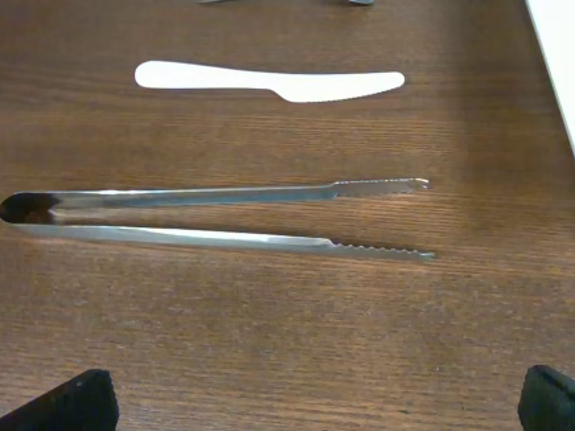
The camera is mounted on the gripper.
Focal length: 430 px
the pale plastic knife seen at (159, 74) left or right of hand	Left.
end effector approach distance the pale plastic knife seen at (159, 74)	23.5 cm.
Cam view up-or-down from the tool axis for the pale plastic knife seen at (159, 74)	Up.
